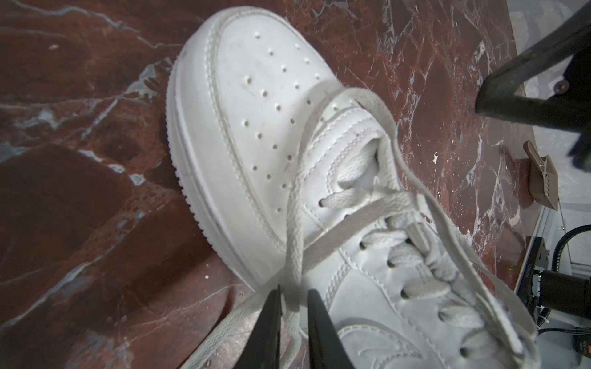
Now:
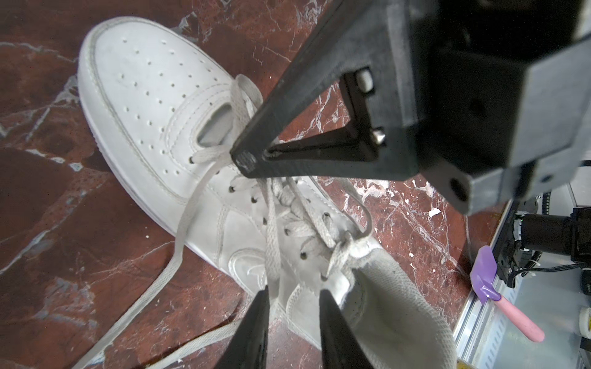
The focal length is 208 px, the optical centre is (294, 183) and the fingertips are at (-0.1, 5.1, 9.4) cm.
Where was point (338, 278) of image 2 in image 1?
out of view
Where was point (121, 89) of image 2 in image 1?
[245, 96]
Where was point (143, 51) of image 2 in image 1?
[278, 53]
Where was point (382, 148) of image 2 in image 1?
out of view
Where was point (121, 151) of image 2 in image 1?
[220, 174]
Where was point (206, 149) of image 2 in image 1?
[344, 191]
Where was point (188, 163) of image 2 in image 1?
[317, 205]
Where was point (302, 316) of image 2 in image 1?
out of view
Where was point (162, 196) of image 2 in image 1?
[262, 240]
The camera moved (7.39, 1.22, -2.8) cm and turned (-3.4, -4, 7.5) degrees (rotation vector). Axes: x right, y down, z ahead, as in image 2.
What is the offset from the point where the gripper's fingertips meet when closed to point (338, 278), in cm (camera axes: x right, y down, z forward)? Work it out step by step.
Match in image 1: out of view, so can't triangulate
Depth by eye ≈ 10.0 cm
Right of the camera ≈ 2.1 cm
Down from the camera ≈ 4.2 cm
From the fingertips = (right, down, depth) - fingertips = (2.1, 4.2, 10.0) - (-0.1, 5.1, 9.4) = (2.2, -0.9, 0.6) cm
Between the fingers? maybe
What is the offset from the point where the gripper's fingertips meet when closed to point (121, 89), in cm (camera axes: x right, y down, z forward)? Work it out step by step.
Match in image 1: (245, 96)
Lens distortion: small
With the camera's turn undone = (245, 96) rotated by (3.4, 4, -7.5) degrees = (247, 89)
Shift in x = 247 - 121 = 126 px
Pixels from centre = 247 - 294 = -47 px
Depth = (focal length * move right - pixels from centre * move ahead) / shift = (208 * 7.39 - (-47) * (-2.8)) / 126 = (1537.12 - 131.6) / 126 = 1405.52 / 126 = 11.2 cm
Right of the camera ≈ -9.3 cm
Down from the camera ≈ -4.8 cm
From the fingertips = (right, down, depth) - fingertips = (-9.3, -4.8, 11.2) - (-0.1, 5.1, 9.4) = (-9.2, -9.9, 1.8) cm
Between the fingers? no
